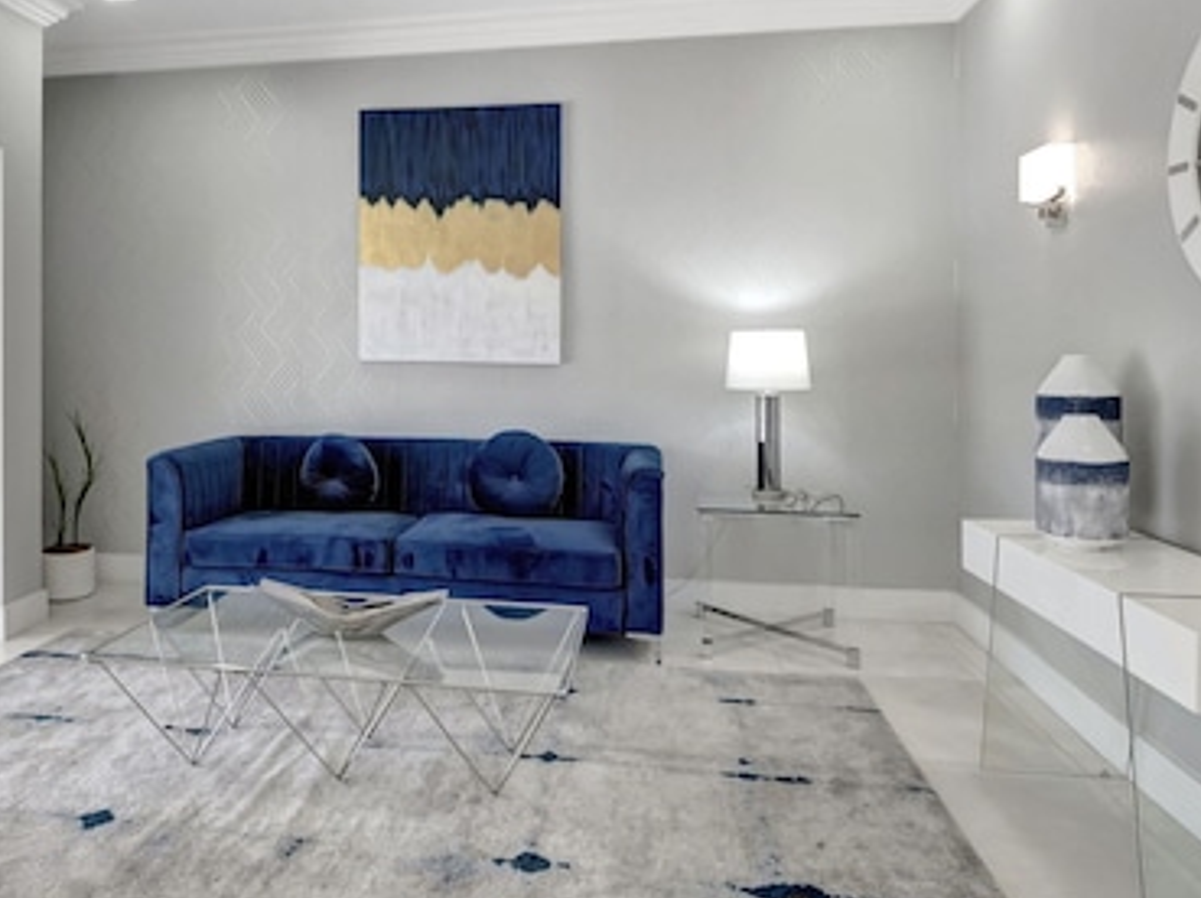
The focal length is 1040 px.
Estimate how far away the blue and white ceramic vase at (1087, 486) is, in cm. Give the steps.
Edge pixels: (1082, 412), (1082, 542)
True span ≈ 33.7 cm
Span in the image = 542 − 412 = 130 px
Distance from the camera = focal length × true span ÷ span in the image = 1040 × 33.7 ÷ 130 = 269.6 cm
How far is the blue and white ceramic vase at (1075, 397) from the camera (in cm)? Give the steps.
Edge pixels: (1032, 400), (1123, 400)
True span ≈ 25.5 cm
Span in the image = 1123 − 1032 = 91 px
Distance from the camera = focal length × true span ÷ span in the image = 1040 × 25.5 ÷ 91 = 291.4 cm
